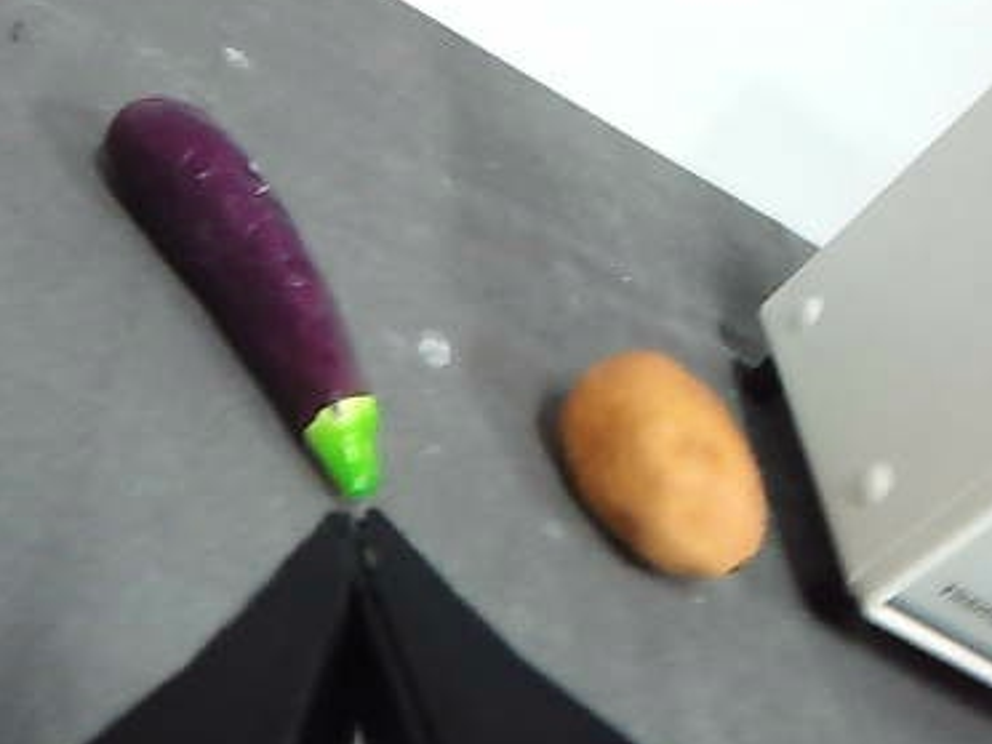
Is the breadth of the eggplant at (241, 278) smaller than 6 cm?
Yes.
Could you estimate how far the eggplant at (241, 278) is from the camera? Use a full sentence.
The depth at the eggplant at (241, 278) is 40.5 cm.
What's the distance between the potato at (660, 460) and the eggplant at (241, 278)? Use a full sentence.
Going straight from the potato at (660, 460) to the eggplant at (241, 278) covers 16.4 cm.
